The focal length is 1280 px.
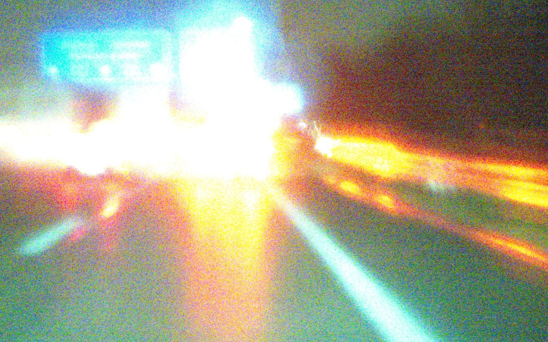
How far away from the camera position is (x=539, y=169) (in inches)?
1493

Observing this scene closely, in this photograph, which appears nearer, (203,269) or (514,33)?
(203,269)

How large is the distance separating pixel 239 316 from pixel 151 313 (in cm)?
82

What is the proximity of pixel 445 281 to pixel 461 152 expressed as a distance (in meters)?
25.2

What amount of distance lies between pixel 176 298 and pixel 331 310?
1.64 metres

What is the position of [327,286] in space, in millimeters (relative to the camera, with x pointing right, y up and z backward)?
(519, -1117, -12518)

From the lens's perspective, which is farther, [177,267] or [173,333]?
[177,267]

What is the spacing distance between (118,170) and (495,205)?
18.4 metres

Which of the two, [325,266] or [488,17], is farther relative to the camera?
[488,17]

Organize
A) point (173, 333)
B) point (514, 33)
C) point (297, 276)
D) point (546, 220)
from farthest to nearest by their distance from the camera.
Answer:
point (514, 33) → point (546, 220) → point (297, 276) → point (173, 333)

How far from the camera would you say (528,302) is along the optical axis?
11556 mm

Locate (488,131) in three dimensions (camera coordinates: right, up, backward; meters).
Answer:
(6.34, 1.17, -38.10)

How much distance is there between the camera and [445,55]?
38365 mm

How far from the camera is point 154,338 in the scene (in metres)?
9.36

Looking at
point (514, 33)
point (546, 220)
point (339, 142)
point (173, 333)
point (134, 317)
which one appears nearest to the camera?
point (173, 333)

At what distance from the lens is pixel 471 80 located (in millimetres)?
38368

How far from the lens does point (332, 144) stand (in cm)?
6208

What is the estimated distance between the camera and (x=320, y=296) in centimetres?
1176

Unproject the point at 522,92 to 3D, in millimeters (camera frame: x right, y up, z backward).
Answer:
(7113, 2221, -36796)

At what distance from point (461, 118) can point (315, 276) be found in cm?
2445

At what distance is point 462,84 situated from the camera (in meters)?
38.6

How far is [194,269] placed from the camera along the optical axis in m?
13.9

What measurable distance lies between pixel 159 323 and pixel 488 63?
1126 inches
